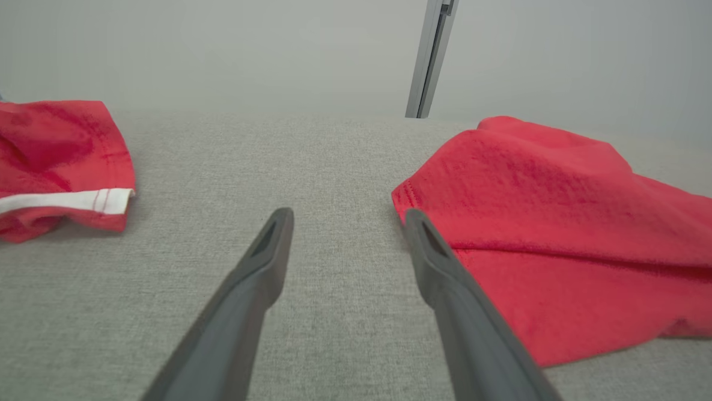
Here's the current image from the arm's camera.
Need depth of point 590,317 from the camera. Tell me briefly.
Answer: Depth: 0.164 m.
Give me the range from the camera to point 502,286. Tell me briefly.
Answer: Looks like 0.175 m.
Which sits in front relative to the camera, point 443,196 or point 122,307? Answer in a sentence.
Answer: Pretty sure it's point 122,307.
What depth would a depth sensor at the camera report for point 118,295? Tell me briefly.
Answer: 0.166 m.
